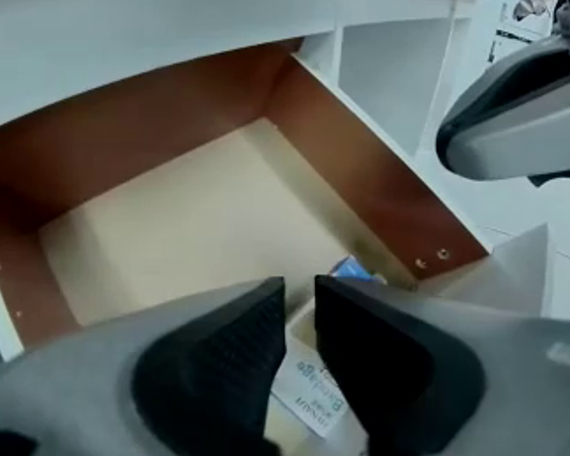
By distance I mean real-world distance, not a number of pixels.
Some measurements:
point (370,36)–point (263,217) distance - 650mm.
point (162,4)–point (189,182) distance - 178mm.
point (88,152)–point (343,104) distance - 223mm.
point (263,217) camera distance - 272mm.
more distant: point (162,4) or point (211,212) - Point (211,212).
point (343,104) distance from viewpoint - 227mm.
